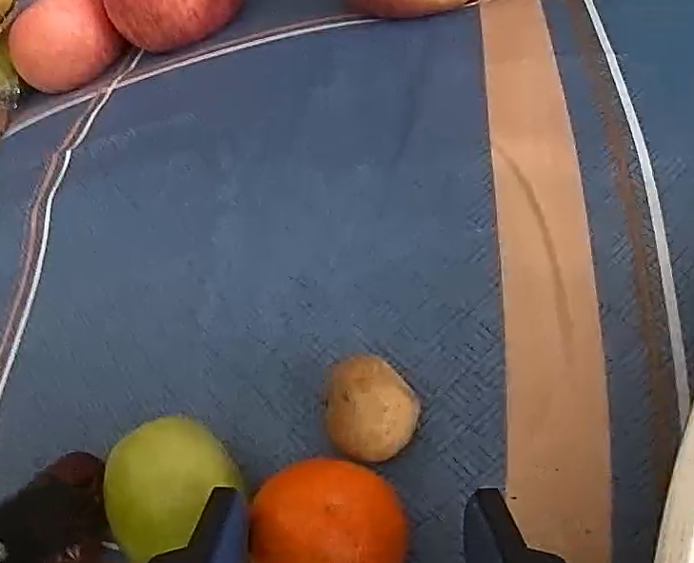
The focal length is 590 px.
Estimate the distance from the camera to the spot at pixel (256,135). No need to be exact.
~219mm
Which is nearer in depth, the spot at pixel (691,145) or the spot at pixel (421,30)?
the spot at pixel (691,145)
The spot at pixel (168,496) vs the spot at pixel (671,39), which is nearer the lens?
the spot at pixel (168,496)
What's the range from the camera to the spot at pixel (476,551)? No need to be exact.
~99mm
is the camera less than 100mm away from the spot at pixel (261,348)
no
